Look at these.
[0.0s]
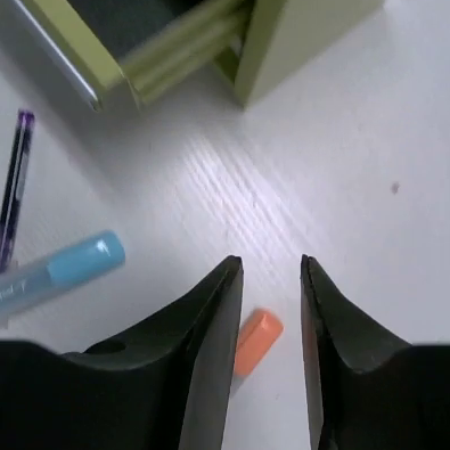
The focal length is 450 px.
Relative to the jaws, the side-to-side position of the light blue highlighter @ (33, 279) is 0.15 m to the left.
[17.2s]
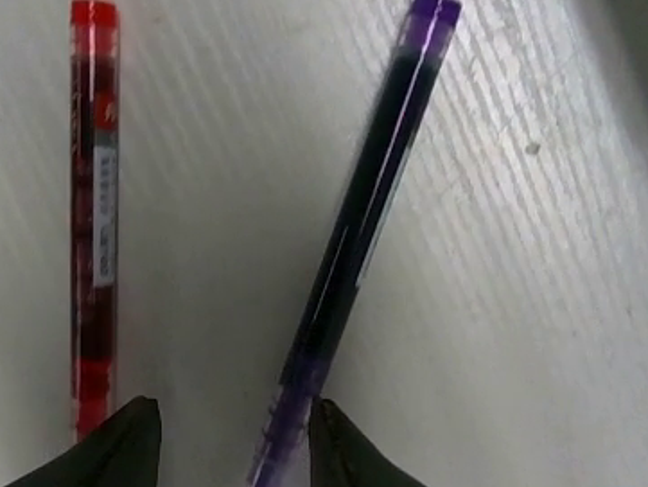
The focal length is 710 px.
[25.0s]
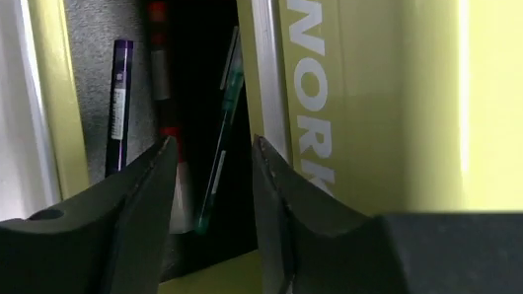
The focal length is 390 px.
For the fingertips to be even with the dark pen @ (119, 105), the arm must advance 0.07 m.
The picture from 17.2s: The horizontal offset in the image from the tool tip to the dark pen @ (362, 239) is 0.03 m to the right.
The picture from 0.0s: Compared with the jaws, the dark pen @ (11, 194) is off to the left.
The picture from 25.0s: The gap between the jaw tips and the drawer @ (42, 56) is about 0.08 m.
